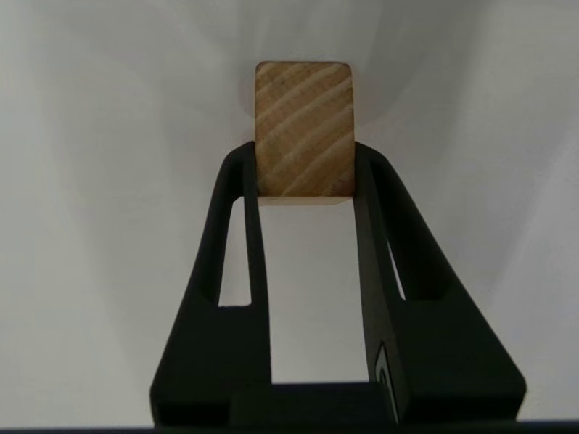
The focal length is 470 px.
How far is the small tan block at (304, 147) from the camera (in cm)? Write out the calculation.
Real span ≈ 3.4 cm
Endpoints: (304, 62), (304, 198)
Span in the image = 198 - 62 = 136 px
Distance from the camera = focal length × real span / span in the image = 470 × 3.4 / 136 = 11.8 cm
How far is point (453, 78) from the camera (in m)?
0.122
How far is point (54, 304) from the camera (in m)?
0.190
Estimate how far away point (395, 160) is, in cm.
13.8
